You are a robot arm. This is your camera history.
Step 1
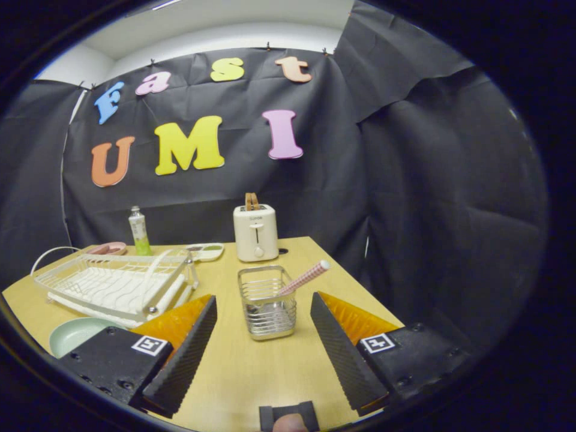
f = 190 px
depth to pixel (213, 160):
0.74 m
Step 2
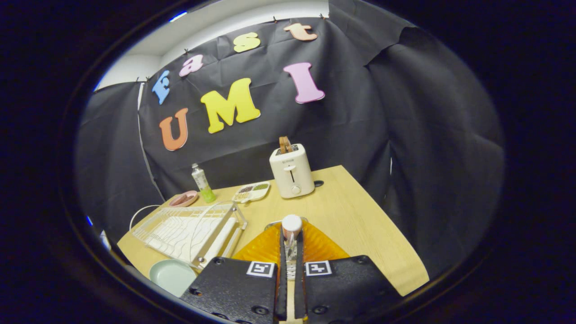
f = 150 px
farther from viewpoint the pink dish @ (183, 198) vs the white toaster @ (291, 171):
the pink dish
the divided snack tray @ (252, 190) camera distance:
0.57 m
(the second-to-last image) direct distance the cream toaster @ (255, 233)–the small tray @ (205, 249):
0.24 m
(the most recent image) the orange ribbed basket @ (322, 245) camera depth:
0.09 m
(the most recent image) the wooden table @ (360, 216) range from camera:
0.28 m
